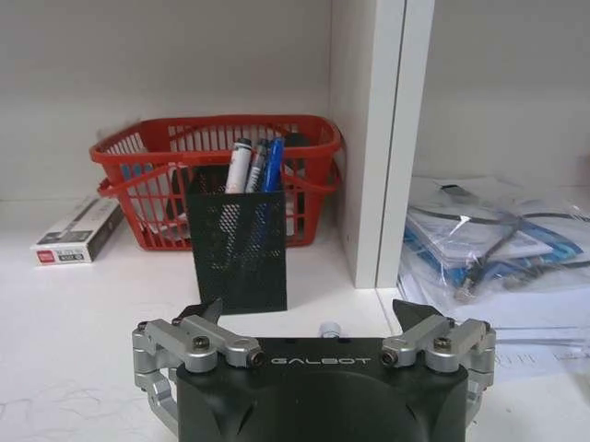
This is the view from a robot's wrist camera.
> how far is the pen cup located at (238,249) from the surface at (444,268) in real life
About 18.1 cm.
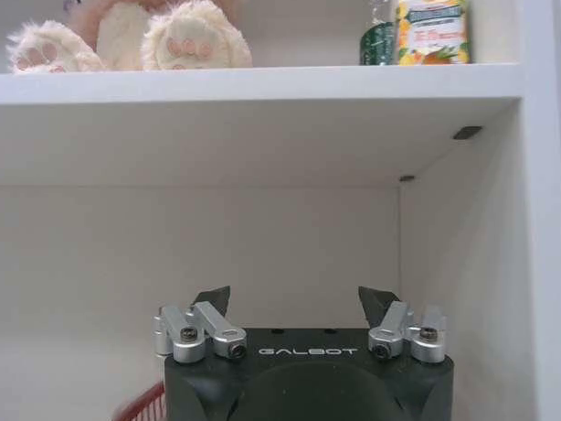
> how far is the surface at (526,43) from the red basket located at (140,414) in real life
About 37.4 cm.
